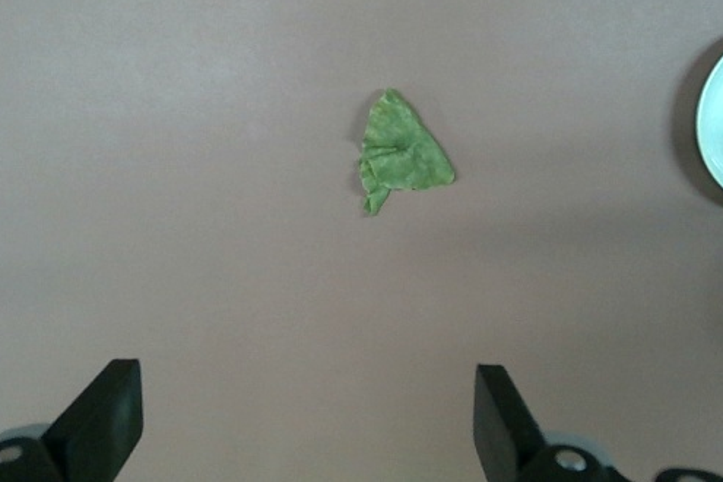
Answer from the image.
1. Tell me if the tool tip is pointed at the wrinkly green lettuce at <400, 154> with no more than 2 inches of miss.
no
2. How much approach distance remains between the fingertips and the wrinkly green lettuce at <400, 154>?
about 16.9 inches
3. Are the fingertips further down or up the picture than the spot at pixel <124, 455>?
up
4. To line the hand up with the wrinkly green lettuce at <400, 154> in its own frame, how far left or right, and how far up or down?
right 2.7 inches; up 2.0 inches
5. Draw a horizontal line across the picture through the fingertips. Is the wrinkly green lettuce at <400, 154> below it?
no
